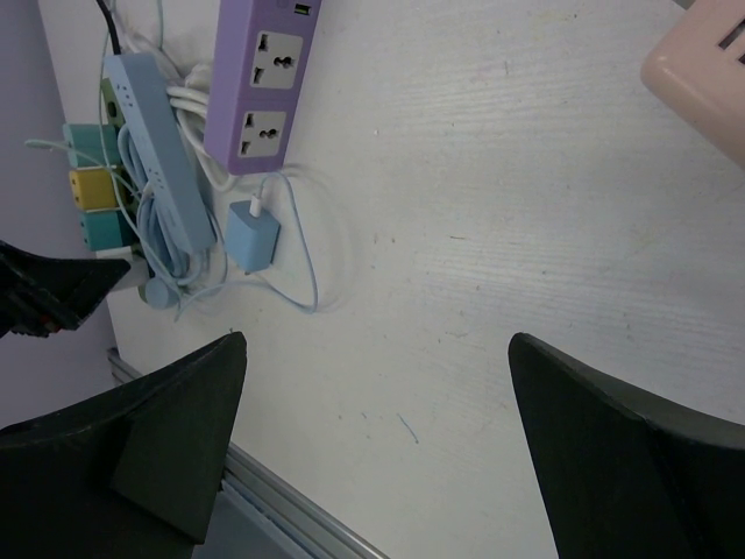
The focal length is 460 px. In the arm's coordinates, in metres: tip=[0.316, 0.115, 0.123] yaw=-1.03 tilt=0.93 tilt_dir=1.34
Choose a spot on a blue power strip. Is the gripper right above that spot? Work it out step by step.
Blue power strip: pixel (137, 84)
Spot straight below the gripper: (534, 277)
Error right in the picture ≈ -0.303 m
Error up in the picture ≈ 0.111 m
Picture right, in the arm's axes = (cos(yaw), sin(yaw)) = (cos(-1.03), sin(-1.03)) = (0.515, -0.857)
Picture up, in the arm's axes = (-sin(yaw), cos(yaw)) = (0.857, 0.515)
Move = error right · picture right + error up · picture up = -0.303 · (0.515, -0.857) + 0.111 · (0.857, 0.515) = (-0.061, 0.317) m
Goal = tip + move = (0.316, 0.115) + (-0.061, 0.317) = (0.255, 0.432) m
Distance to move = √((-0.061)² + 0.317²) = 0.323 m
Lined up (within 0.02 m)? 0.323 ≥ 0.02, so no
